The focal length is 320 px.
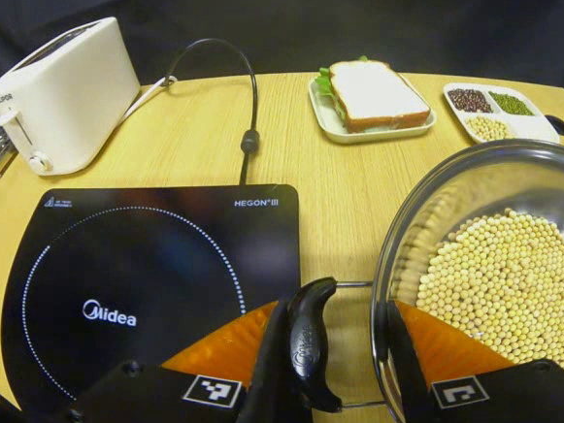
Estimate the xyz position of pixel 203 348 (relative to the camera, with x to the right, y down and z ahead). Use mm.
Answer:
(-33, 61, 108)

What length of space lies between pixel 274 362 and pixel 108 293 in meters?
0.154

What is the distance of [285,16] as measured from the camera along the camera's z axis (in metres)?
0.450

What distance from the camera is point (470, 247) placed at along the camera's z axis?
0.685ft

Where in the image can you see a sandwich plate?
(372, 103)

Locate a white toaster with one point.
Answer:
(61,92)

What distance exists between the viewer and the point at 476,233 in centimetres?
21.4

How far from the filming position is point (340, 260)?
0.257 m

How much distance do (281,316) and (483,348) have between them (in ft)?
0.286

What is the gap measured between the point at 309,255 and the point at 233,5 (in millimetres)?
492

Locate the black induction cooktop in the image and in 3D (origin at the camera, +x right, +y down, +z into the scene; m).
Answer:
(145,277), at (-0.098, 0.055, 0.201)

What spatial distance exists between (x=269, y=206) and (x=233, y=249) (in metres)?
0.047

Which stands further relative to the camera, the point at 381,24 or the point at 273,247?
the point at 381,24

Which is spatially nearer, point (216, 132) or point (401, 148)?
point (401, 148)

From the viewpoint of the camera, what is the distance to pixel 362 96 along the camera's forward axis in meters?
0.342

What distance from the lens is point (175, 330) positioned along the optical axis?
177 mm

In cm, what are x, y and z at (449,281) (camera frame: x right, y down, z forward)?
(11.8, 6.2, 19.7)

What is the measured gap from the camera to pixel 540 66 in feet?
1.568

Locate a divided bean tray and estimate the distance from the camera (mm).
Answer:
(499, 111), 340 mm

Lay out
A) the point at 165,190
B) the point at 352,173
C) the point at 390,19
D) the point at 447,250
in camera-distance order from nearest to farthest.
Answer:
the point at 447,250 < the point at 165,190 < the point at 352,173 < the point at 390,19

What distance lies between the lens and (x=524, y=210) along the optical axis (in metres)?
0.210
